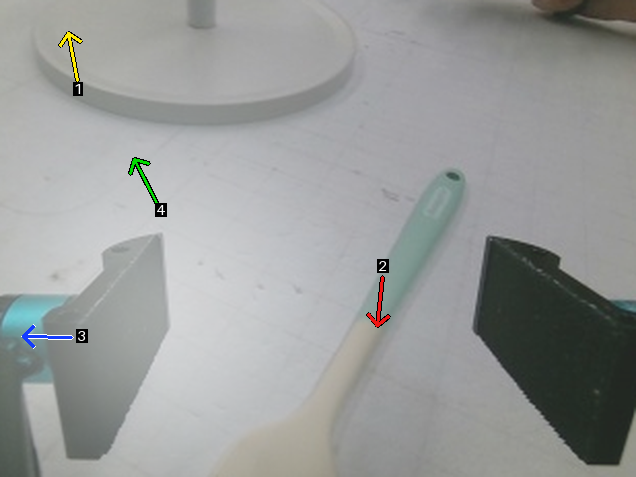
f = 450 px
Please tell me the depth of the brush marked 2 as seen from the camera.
about 162 millimetres
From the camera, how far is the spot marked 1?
about 261 millimetres
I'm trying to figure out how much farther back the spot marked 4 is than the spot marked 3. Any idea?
about 135 millimetres
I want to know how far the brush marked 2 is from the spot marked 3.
about 116 millimetres
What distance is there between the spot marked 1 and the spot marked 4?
about 123 millimetres
